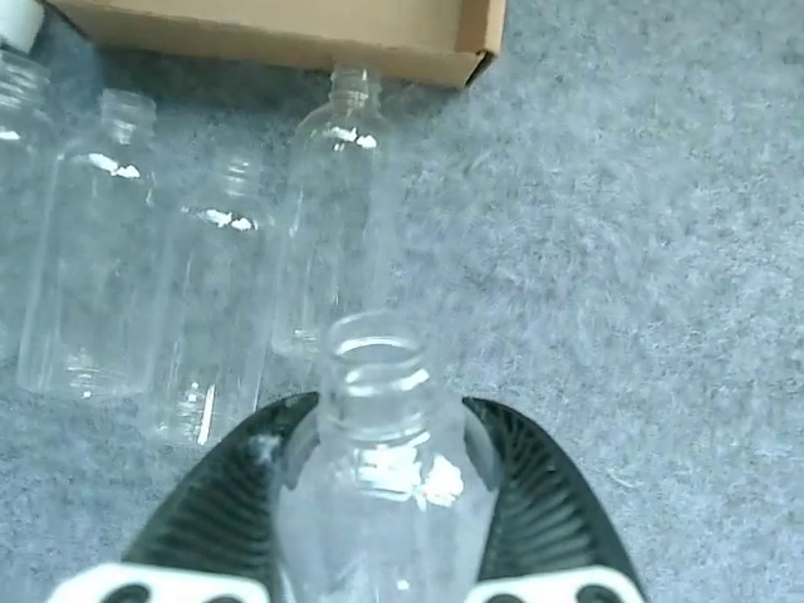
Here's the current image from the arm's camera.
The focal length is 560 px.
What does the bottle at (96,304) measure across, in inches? 1.8 inches
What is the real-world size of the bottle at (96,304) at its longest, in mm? 125 millimeters
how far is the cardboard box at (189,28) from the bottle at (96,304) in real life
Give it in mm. 113 millimeters
